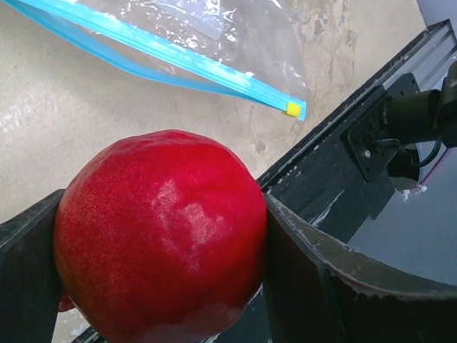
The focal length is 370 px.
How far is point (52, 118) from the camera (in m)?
0.270
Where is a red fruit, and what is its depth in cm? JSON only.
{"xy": [160, 221], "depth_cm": 10.1}
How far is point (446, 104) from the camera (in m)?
0.392
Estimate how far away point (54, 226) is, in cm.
11.6
